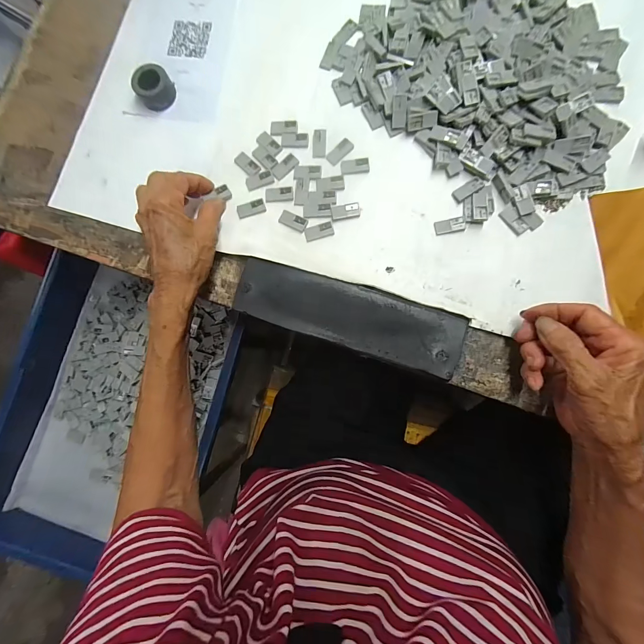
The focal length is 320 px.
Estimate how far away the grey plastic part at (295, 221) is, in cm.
31.4
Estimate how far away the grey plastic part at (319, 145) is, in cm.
32.6
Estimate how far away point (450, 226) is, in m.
0.306
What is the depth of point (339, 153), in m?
0.320
